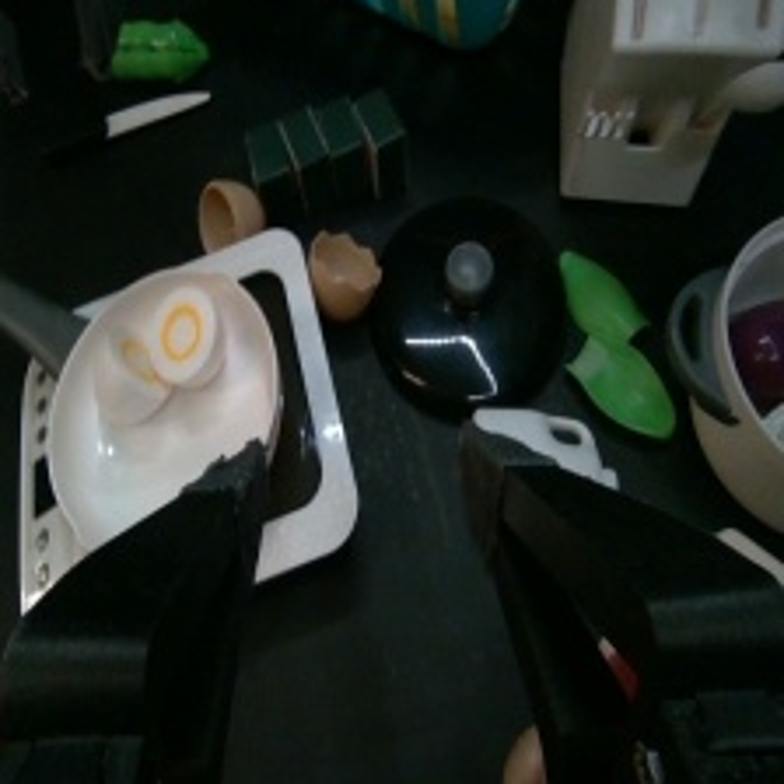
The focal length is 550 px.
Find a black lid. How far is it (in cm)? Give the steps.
Position in the image: (460, 316)
Opposite edges: (372, 306), (565, 306)
Apparent span = 565 - 372 = 193 px
Real span: about 10.5 cm
Distance from the camera = focal length * real span / apparent span = 550 * 10.5 / 193 = 29.9 cm
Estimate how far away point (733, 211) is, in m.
0.316
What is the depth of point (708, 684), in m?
0.071
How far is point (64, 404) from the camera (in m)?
0.263
